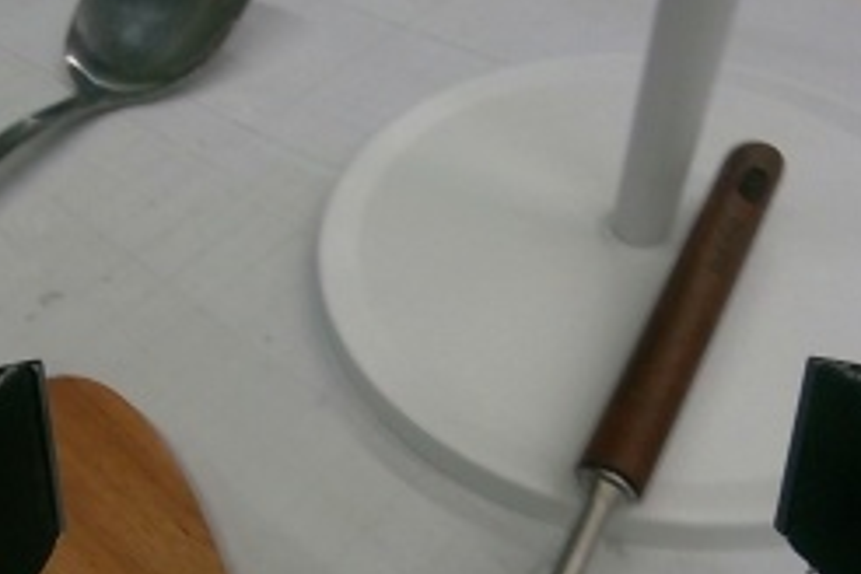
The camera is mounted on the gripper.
what is distance of the handle at (638, 418) to the camera 0.178 metres
how wide would u say the handle at (638, 418) is 0.014 metres
